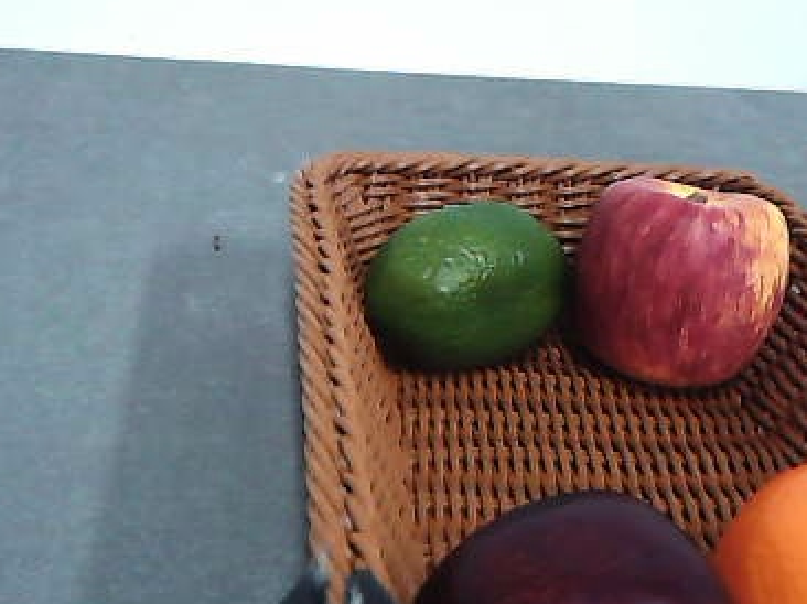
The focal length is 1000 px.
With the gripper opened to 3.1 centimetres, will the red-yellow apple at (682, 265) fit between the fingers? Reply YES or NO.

NO

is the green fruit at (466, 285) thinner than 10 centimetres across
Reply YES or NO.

YES

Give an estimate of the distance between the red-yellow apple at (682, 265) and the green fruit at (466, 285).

7.0 centimetres

